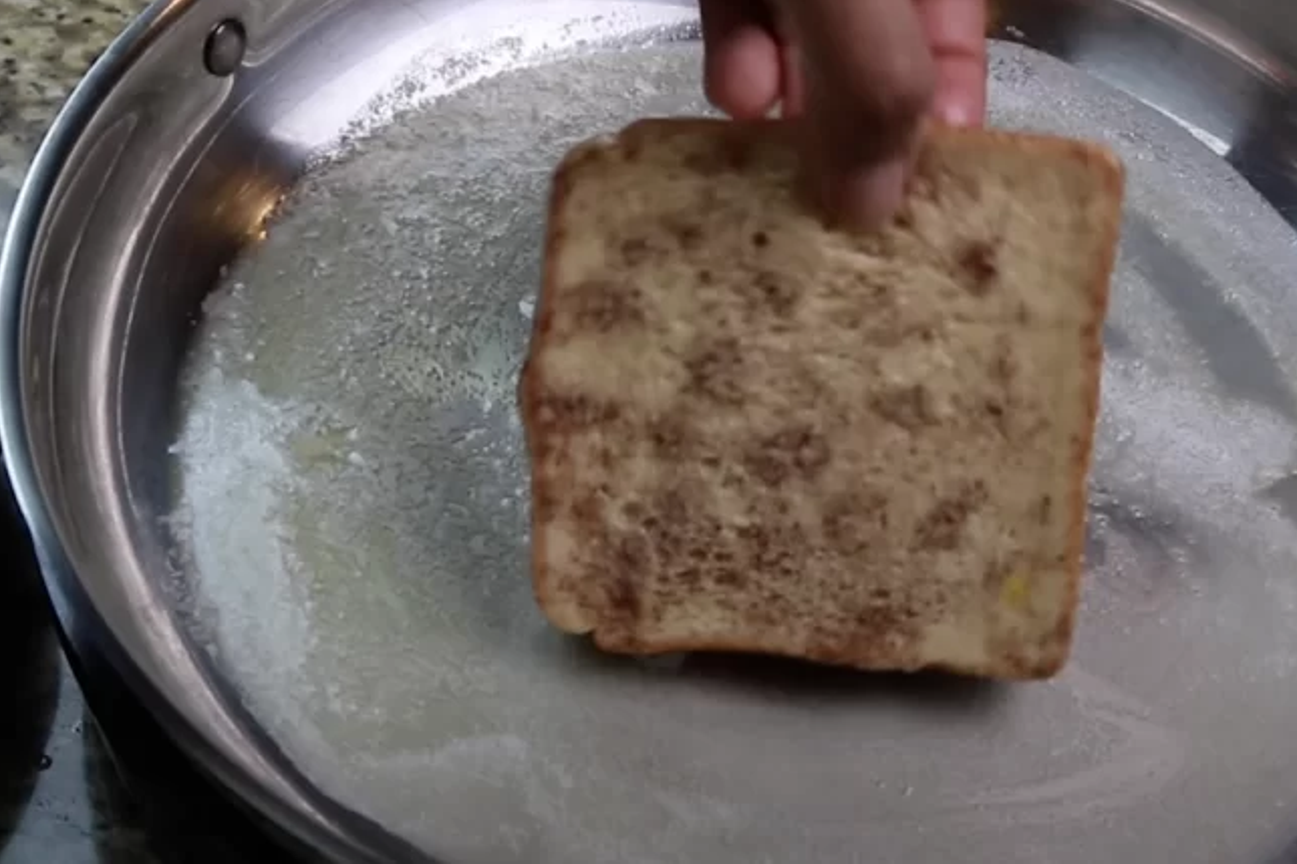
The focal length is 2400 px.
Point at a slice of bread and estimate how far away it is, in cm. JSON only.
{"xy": [816, 401], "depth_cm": 45.9}
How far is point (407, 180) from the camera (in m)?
0.559
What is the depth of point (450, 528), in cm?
49.4
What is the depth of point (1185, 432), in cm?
51.0
